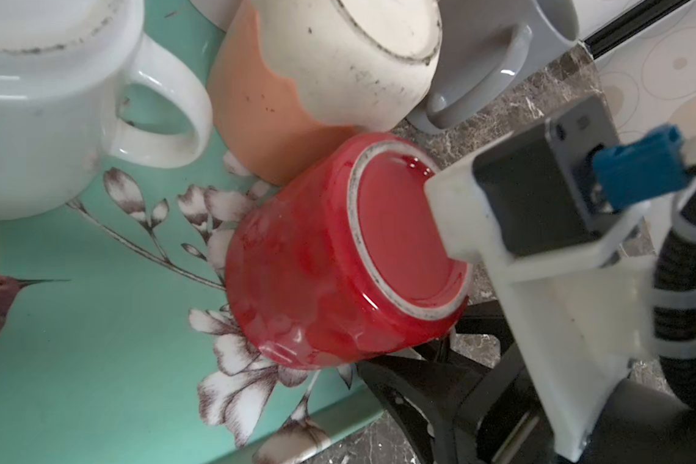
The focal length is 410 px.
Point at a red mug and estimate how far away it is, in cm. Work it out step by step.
Position in the image: (345, 286)
Edges: (310, 168), (373, 356)
Apparent span = sqrt((373 - 310)^2 + (356 - 168)^2) = 198 px
True span ≈ 7.0 cm
Depth = focal length * true span / apparent span = 410 * 7.0 / 198 = 14.5 cm
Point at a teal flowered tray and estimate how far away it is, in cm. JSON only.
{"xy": [15, 458], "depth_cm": 14.0}
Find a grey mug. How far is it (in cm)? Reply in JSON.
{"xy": [507, 11], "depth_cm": 24.8}
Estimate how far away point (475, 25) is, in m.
0.264
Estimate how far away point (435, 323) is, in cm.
14.7
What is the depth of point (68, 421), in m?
0.151
